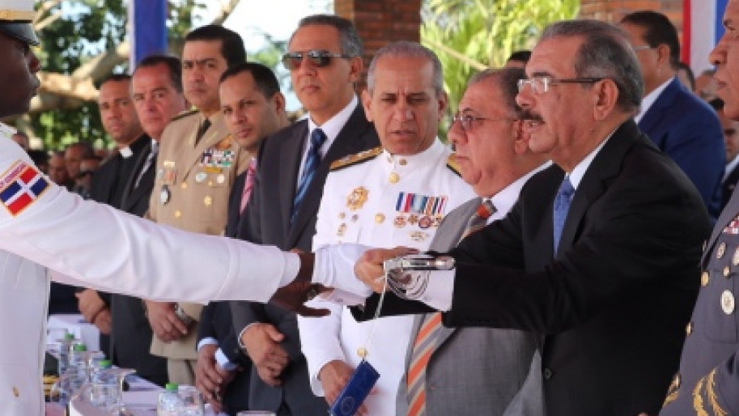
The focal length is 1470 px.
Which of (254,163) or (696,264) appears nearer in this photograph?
(696,264)

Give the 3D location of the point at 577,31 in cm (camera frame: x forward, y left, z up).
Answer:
(334, -47, 40)

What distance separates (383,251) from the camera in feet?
10.2

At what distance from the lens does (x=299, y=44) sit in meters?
5.29

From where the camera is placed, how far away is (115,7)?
60.7 ft

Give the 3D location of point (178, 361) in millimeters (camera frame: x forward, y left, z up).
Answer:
(6121, 800, -642)

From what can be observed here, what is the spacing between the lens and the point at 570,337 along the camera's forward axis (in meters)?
3.27

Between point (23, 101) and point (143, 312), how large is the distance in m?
3.89

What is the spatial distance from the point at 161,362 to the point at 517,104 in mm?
3177

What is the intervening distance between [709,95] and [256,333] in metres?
3.18

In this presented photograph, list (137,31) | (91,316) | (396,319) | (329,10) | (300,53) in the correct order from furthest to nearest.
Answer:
1. (329,10)
2. (137,31)
3. (91,316)
4. (300,53)
5. (396,319)

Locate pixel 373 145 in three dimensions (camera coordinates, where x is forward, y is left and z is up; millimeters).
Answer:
(5043, -14, 216)

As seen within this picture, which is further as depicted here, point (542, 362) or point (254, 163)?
point (254, 163)

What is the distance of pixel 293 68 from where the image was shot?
17.3 ft

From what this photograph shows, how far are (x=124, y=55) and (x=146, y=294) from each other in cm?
1611

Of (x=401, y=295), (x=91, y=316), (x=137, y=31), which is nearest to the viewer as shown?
(x=401, y=295)

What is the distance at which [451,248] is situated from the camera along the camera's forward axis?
3.82 meters

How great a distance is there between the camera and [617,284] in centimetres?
312

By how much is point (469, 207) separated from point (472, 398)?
64 cm

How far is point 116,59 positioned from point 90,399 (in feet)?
48.9

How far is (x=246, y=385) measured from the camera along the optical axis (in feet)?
17.8

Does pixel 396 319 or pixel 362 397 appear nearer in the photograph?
pixel 362 397

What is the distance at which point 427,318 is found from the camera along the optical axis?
150 inches
